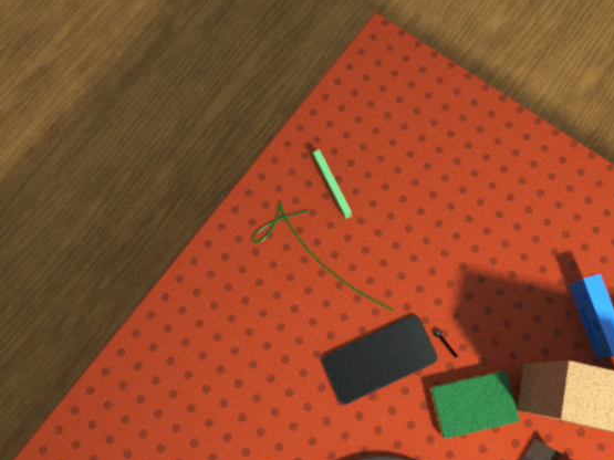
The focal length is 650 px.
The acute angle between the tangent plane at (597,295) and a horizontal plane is 1°.
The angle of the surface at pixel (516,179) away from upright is 90°.
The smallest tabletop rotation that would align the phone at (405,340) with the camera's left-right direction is 23°.
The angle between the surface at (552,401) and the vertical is 0°.
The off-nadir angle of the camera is 14°.
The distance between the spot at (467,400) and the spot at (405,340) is 109 millimetres.
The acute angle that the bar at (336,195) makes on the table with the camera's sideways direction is 64°.
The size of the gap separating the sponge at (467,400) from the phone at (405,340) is 26 millimetres.
